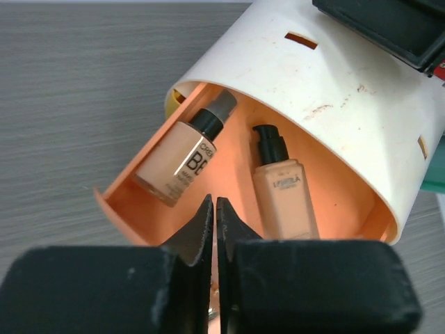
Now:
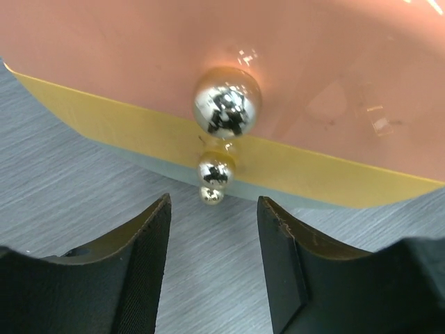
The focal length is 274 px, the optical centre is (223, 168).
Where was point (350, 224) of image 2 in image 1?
hidden
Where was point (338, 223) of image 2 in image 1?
hidden
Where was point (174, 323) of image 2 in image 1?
hidden
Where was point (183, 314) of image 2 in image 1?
hidden
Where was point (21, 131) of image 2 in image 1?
[101, 93]
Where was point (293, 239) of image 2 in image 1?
on the gripper
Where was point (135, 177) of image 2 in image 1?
hidden
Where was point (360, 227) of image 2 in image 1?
hidden
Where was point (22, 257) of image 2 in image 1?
on the gripper
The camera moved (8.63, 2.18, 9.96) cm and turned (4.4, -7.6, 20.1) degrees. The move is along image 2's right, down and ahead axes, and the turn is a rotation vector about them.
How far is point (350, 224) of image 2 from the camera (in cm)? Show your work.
Same point in image 1: hidden, so can't triangulate
Depth by eye ≈ 28.9 cm
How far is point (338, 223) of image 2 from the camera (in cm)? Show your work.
Same point in image 1: hidden, so can't triangulate
Depth by eye ≈ 28.9 cm
